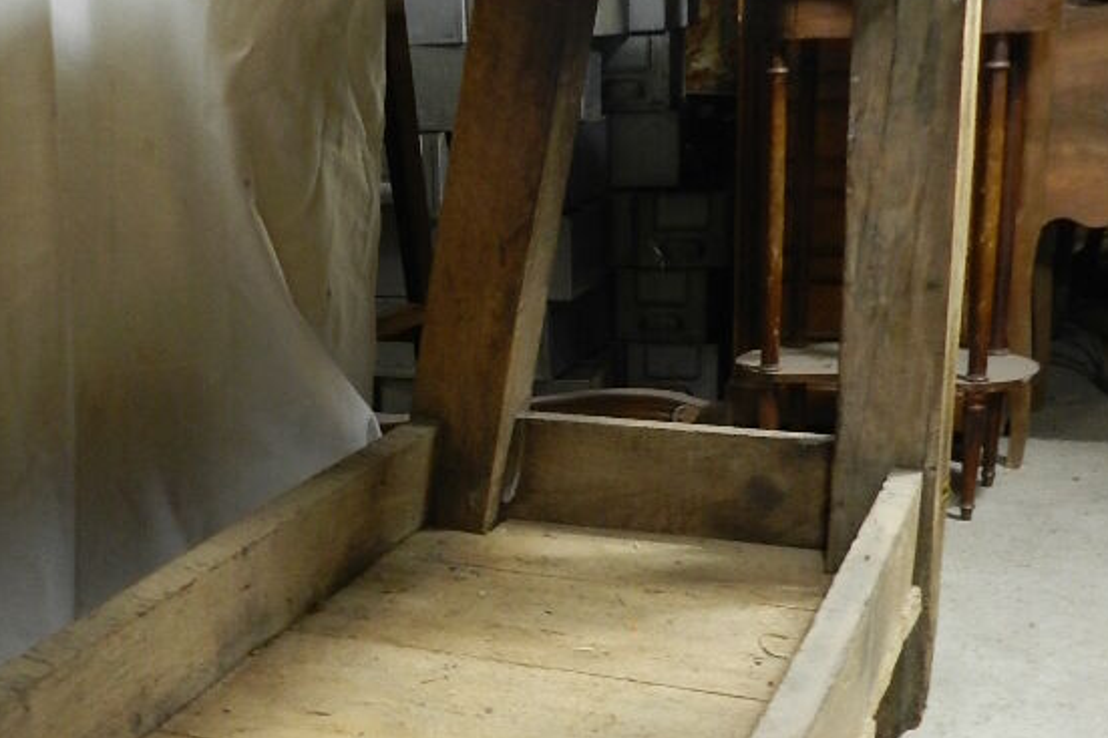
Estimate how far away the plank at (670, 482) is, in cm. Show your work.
Edges: (514, 463), (830, 490)
Real size ≈ 32.3 cm
Apparent size = sqrt((830 - 514)^2 + (490 - 463)^2) = 317 px
Focal length ≈ 1670 px
Distance = focal length * real size / apparent size = 1670 * 32.3 / 317 = 170.2 cm
